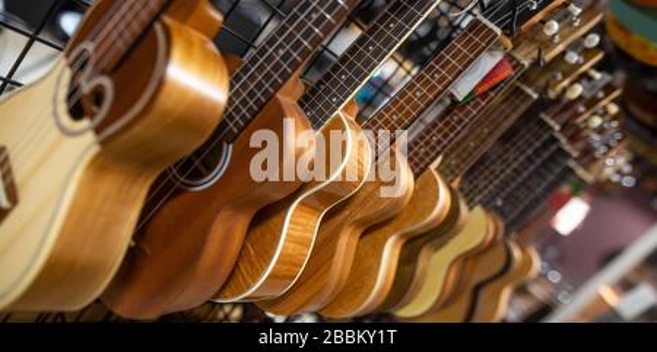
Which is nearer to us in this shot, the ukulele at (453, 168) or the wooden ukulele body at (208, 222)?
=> The wooden ukulele body.
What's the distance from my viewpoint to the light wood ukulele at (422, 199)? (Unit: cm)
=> 118.7 cm.
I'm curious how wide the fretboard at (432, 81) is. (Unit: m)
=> 0.045 m.
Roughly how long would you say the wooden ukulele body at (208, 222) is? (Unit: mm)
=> 291 mm.
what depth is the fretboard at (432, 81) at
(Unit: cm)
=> 109.9 cm.
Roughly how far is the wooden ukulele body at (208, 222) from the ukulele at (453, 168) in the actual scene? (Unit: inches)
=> 22.9 in.
